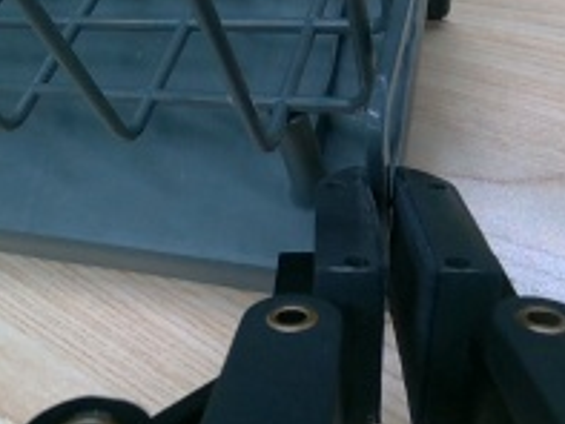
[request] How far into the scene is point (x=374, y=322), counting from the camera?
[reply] approximately 7.5cm
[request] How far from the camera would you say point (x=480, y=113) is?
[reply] approximately 15.9cm
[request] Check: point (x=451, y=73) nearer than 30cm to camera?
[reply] yes
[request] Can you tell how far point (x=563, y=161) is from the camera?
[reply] approximately 14.7cm
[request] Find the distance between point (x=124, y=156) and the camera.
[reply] approximately 16.3cm
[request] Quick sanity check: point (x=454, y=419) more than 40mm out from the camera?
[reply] yes
